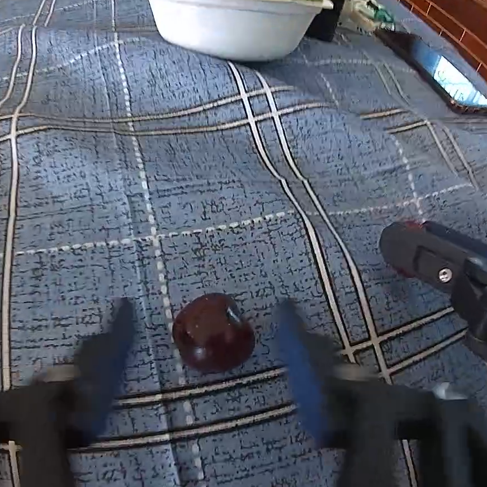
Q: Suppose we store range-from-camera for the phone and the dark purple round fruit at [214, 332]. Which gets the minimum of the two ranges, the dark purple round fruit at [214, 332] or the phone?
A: the dark purple round fruit
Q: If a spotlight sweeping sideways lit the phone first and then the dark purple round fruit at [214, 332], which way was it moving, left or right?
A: left
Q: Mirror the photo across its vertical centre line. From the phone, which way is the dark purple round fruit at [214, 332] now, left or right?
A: right
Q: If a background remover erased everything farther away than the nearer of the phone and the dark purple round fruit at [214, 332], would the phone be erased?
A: yes
